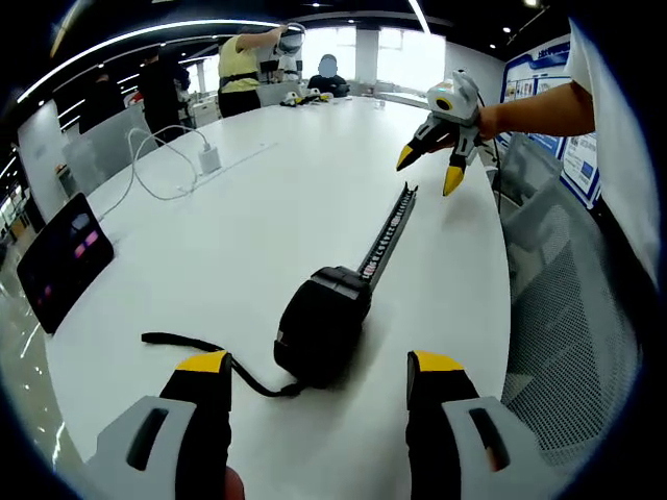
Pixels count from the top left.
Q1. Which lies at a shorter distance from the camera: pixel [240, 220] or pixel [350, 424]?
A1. Pixel [350, 424]

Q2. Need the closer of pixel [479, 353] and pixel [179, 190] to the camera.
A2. Pixel [479, 353]

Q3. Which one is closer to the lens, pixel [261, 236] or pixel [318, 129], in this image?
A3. Pixel [261, 236]

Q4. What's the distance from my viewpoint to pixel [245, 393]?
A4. 15.3 cm

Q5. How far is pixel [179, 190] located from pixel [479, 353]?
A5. 58.3 cm

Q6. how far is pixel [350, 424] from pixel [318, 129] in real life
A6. 77.8 cm

